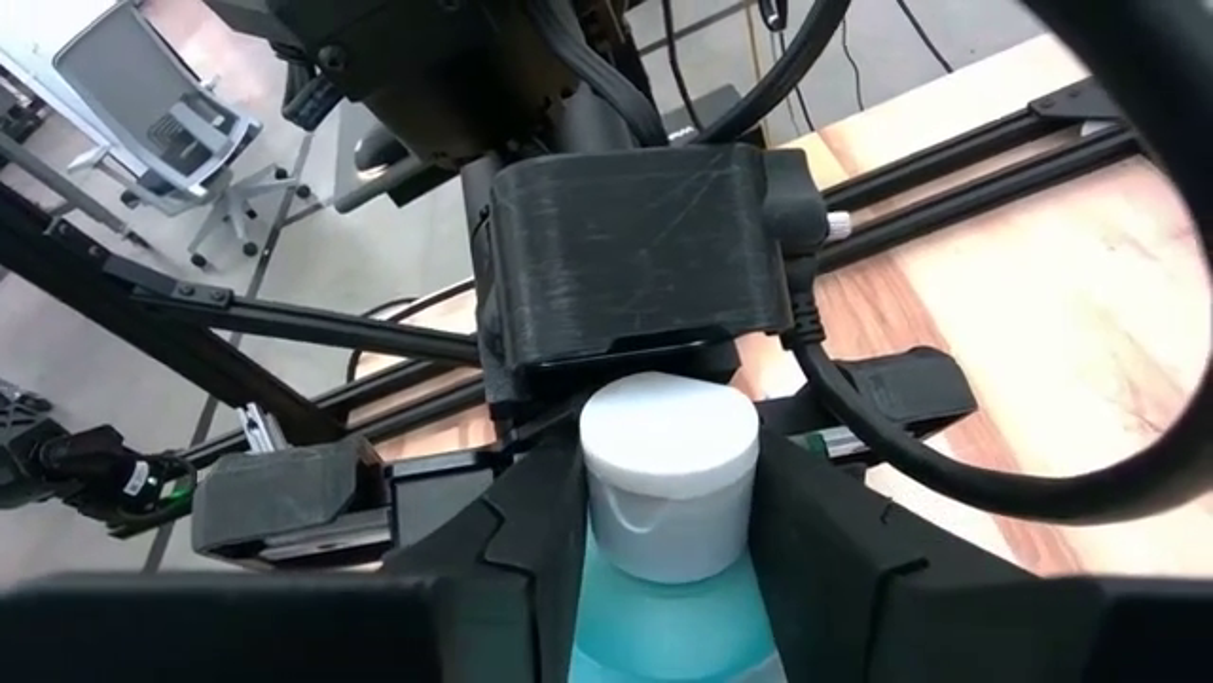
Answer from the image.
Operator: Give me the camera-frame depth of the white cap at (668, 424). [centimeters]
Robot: Maybe 9.3 centimeters.
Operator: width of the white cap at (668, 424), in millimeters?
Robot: Approximately 26 millimeters.
